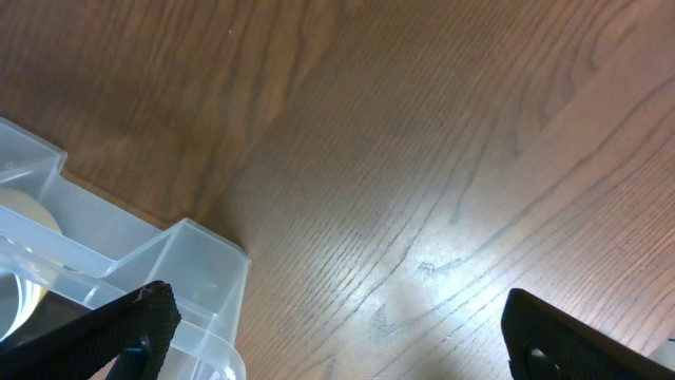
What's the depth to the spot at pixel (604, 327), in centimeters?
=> 34.2
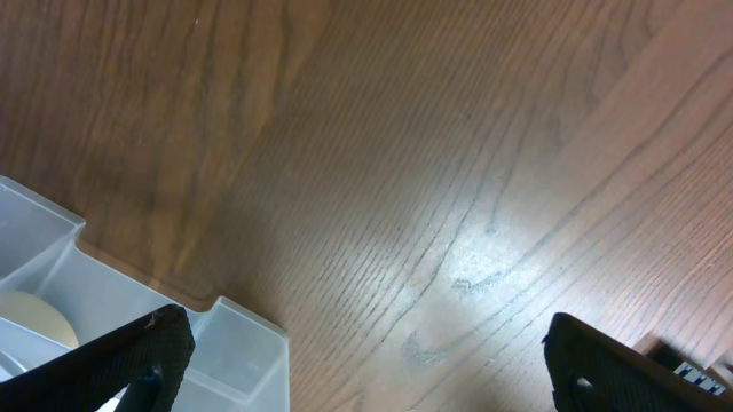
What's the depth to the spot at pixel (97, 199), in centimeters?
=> 24.6
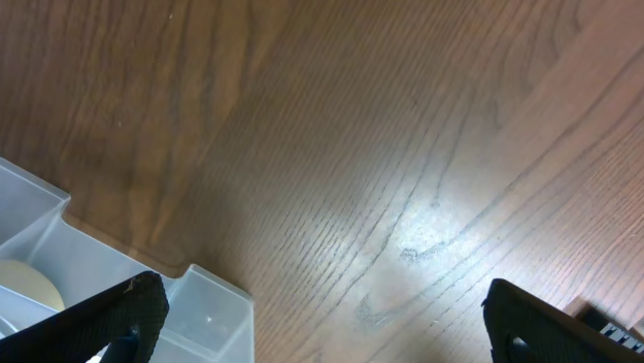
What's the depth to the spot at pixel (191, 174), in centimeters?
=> 25.2
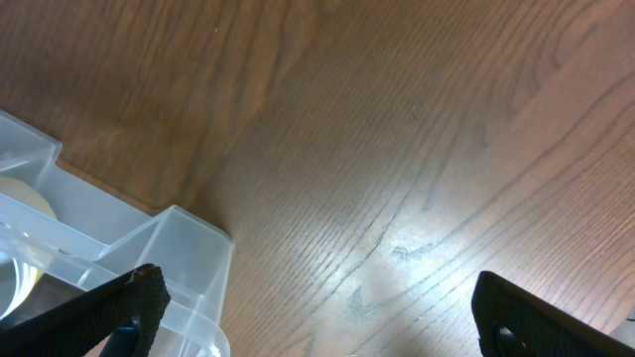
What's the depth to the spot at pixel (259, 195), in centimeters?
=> 29.2
